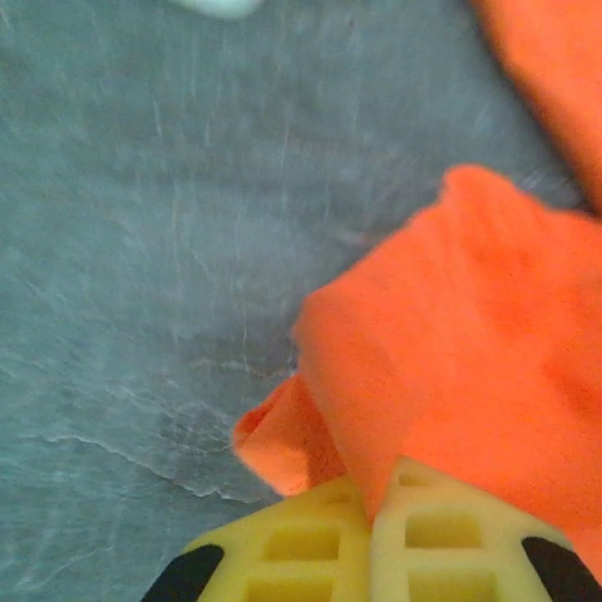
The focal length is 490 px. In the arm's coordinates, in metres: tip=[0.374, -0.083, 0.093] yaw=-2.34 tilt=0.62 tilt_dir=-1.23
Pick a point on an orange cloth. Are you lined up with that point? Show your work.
Orange cloth: at (572, 363)
Going straight down, the gripper lands at: (305, 425)
Offset right in the image ~ 0.095 m
Offset up in the image ~ 0.020 m
Image right, in the arm's axes = (cos(yaw), sin(yaw)) = (cos(-2.34), sin(-2.34)) = (-0.696, -0.718)
Image up, in the arm's axes = (-sin(yaw), cos(yaw)) = (0.718, -0.696)
Move = offset right * image right + offset up * image up = 0.095 * (-0.696, -0.718) + 0.020 * (0.718, -0.696) = (-0.052, -0.082) m
Target = tip + move = (0.374, -0.083) + (-0.052, -0.082) = (0.322, -0.165) m
Length of the move = sqrt((-0.052)**2 + (-0.082)**2) = 0.097 m
Lined up (within 0.02 m)? 0.097 >= 0.02, so no
